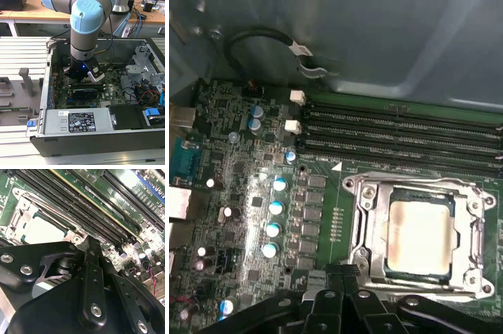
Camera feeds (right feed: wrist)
the green motherboard at <235, 202> depth from viewpoint	182 millimetres
the surface at <280, 38> → the green motherboard at <235, 202> length	106 millimetres
the cpu at <419, 233> observed depth	175 millimetres
more remote of the surface at <412, 79> and the surface at <295, 302>	the surface at <412, 79>
measured depth of the surface at <336, 170>	189 millimetres
the surface at <280, 38> distance from viewpoint	146 millimetres
the surface at <434, 250> depth estimate	174 millimetres
